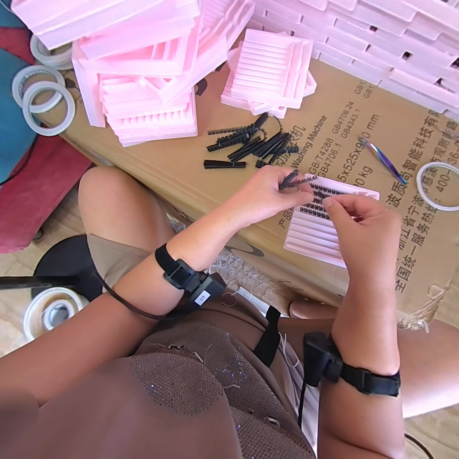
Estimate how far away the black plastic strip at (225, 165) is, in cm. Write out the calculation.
Endpoints: (203, 164), (246, 164)
Physical size ≈ 8.1 cm
Size in the image = 246 − 203 = 43 px
Focal length ≈ 200 px
Distance = focal length × physical size / size in the image = 200 × 8.1 / 43 = 37.7 cm
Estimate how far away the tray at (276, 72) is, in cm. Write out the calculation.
Endpoints: (277, 34), (264, 103)
Physical size ≈ 13.5 cm
Size in the image = √((277 − 264)² + (103 − 34)²) = 70 px
Distance = focal length × physical size / size in the image = 200 × 13.5 / 70 = 38.6 cm
